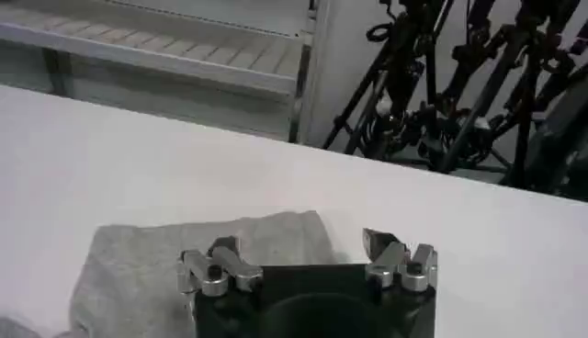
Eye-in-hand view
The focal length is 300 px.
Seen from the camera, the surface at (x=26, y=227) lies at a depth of 22 centimetres.
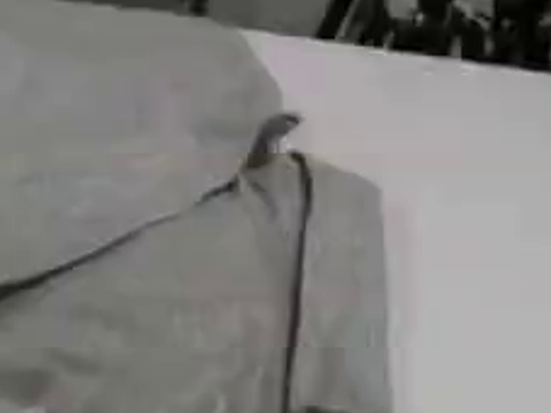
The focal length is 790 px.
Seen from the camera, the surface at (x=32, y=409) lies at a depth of 22 centimetres.
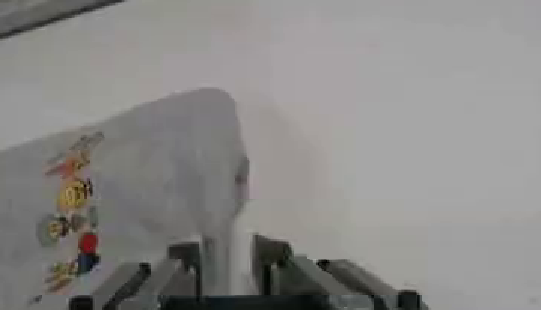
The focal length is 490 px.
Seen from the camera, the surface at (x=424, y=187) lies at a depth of 26 centimetres.
